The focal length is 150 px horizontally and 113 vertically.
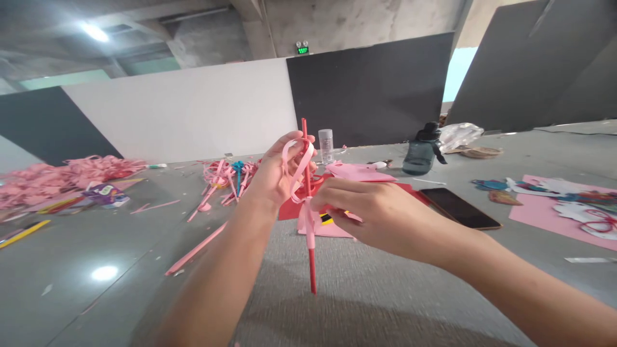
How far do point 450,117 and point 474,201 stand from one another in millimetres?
649

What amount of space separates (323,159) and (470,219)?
50.4 cm

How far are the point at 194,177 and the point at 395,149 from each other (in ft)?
3.502

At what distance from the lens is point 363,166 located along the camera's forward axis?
0.633m

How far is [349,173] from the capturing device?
582mm

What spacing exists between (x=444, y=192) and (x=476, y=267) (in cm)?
42.6

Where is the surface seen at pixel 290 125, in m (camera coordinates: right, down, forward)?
(-0.096, -0.367, 0.871)

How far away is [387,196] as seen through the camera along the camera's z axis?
13.1 centimetres

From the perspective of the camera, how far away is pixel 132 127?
109.3 centimetres

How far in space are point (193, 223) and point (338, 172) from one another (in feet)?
1.742

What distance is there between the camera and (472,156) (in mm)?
615

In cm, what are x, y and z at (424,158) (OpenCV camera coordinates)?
(39.8, -7.1, 51.3)

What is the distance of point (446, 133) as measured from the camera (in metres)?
0.655

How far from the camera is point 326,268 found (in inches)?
11.22

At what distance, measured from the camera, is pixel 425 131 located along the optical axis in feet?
1.516

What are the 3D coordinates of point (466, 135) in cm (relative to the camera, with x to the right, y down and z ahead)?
(67.2, -21.5, 63.8)

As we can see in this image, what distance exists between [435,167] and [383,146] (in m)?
0.336

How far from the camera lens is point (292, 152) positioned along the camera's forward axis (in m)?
0.223
